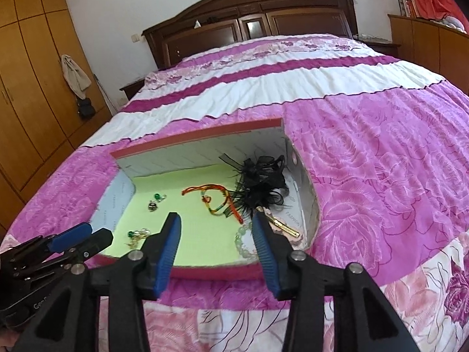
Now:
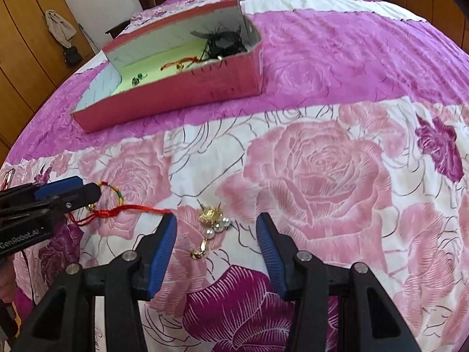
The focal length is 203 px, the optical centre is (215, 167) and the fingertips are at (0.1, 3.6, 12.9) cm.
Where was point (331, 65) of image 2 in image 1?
[383, 219]
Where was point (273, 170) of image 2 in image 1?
out of view
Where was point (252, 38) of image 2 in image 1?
[295, 169]
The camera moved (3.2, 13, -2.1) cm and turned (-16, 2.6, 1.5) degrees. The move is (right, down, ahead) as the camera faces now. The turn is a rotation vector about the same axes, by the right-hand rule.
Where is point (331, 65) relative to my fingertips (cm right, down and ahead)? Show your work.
Match in image 1: (383, 219)
Lens distortion: too large to triangulate
Depth by eye ≈ 19.5 cm
Right of the camera ≈ 14.3 cm
Down from the camera ≈ -12.5 cm
Offset = (right, down, depth) − fingertips = (14.3, -12.5, 19.5) − (0.1, 3.6, 12.9) = (14.2, -16.1, 6.6) cm
Between the fingers? no
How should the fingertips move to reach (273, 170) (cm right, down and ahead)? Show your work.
Match in image 1: out of view, so can't triangulate
Depth by eye ≈ 14.7 cm
Right of the camera ≈ 4.4 cm
Down from the camera ≈ 0.3 cm
Offset = (right, down, depth) − fingertips = (4.4, 0.3, 14.7) − (0.1, 3.6, 12.9) = (4.3, -3.3, 1.8) cm
Between the fingers? no
